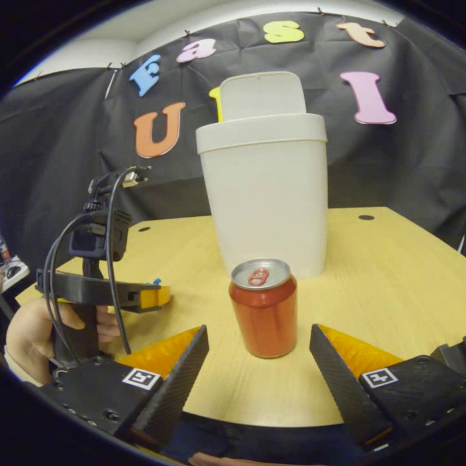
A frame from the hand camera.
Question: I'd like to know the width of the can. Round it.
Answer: 6 centimeters

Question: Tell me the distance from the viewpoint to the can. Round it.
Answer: 17 centimeters

